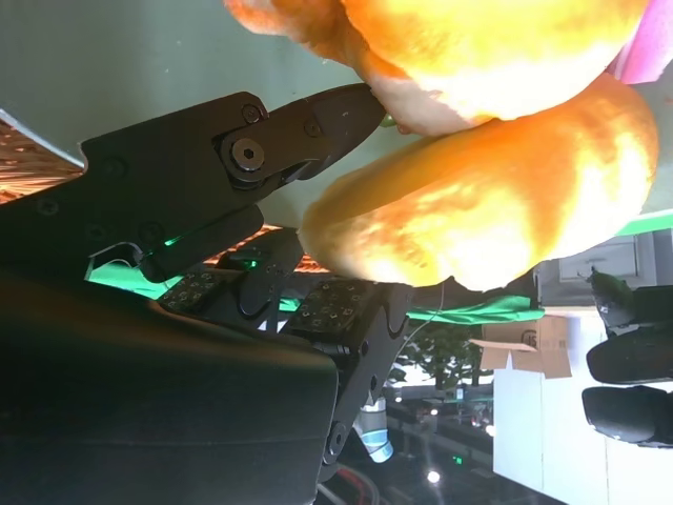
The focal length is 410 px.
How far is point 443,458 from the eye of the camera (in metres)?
4.851

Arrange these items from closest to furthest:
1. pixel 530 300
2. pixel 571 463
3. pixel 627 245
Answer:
1. pixel 530 300
2. pixel 627 245
3. pixel 571 463

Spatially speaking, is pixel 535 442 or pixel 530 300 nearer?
pixel 530 300

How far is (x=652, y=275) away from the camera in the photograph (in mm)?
1692

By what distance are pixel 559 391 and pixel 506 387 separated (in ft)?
1.130

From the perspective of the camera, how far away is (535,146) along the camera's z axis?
9.7 centimetres

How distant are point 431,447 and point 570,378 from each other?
10.684 feet

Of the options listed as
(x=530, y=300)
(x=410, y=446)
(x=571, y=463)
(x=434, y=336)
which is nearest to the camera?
(x=530, y=300)

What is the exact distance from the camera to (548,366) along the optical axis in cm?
207.5

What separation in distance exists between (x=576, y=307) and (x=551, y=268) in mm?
320

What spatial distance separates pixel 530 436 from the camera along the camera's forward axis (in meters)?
2.356

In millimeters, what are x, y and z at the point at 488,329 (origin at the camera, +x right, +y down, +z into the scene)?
(794, 428, 2218)

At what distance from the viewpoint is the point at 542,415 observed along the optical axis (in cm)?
229.8

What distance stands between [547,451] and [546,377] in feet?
1.741

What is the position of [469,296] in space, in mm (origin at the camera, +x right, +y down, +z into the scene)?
(328, 116, 1054)

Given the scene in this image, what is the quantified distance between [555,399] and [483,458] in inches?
110.35

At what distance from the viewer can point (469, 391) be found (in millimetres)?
4829

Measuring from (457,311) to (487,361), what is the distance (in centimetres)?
141.4

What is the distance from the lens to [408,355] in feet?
14.398

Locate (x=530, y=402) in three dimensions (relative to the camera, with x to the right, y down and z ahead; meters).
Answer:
(1.096, 0.882, 2.364)

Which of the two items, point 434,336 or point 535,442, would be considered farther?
point 434,336

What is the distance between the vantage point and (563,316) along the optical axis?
2109 mm

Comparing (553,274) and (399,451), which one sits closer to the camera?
(553,274)
